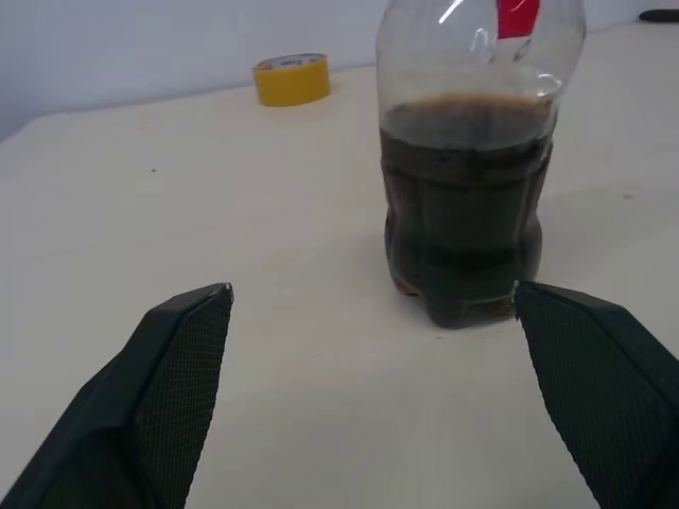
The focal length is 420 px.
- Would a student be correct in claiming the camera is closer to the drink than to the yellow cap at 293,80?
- Yes
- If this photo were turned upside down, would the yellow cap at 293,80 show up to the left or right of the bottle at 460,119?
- Right
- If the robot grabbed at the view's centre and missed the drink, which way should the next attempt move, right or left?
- Right
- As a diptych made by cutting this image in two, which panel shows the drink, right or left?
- Right
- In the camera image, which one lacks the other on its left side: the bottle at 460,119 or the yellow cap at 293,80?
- The yellow cap
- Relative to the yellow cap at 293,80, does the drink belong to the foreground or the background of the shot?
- The foreground
